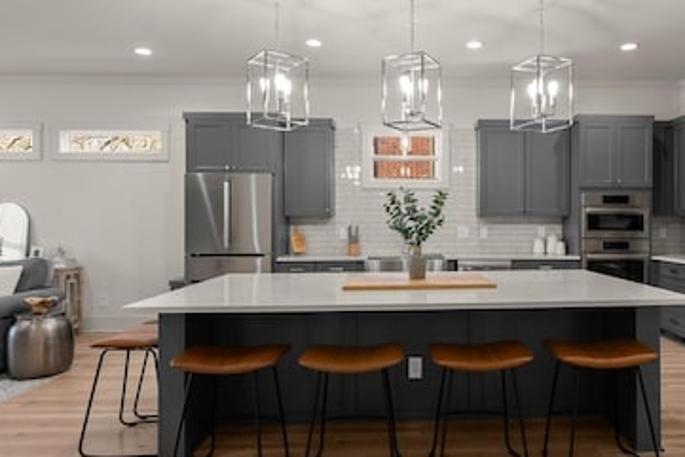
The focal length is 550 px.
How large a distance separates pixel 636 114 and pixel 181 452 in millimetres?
5749

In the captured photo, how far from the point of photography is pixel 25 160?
22.9 feet

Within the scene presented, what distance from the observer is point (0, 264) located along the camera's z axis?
5588 mm

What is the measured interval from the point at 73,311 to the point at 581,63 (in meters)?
6.24

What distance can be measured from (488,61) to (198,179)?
10.8 feet

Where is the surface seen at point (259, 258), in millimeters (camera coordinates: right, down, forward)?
(-822, 314, 5946)

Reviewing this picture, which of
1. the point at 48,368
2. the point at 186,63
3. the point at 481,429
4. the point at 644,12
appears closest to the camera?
the point at 481,429

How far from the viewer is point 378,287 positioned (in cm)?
319

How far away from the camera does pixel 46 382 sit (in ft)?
16.0

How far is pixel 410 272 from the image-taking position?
3434 millimetres

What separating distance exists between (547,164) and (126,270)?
5048 mm

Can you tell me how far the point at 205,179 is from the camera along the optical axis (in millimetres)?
6001

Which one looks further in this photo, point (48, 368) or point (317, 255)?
point (317, 255)

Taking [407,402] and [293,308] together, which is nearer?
[293,308]

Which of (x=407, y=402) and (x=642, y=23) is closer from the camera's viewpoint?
(x=407, y=402)

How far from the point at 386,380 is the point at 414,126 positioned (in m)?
1.49

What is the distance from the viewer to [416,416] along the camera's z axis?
3340 mm

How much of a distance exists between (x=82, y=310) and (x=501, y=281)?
207 inches

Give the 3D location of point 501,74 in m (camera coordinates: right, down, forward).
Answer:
(1.84, -1.76, 6.00)

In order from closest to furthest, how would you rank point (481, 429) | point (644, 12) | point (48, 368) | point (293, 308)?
point (293, 308), point (481, 429), point (644, 12), point (48, 368)

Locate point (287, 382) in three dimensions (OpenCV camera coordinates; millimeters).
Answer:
(-303, 927, 3417)

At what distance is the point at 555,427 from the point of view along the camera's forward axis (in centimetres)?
317

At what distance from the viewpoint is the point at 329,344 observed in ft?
10.9
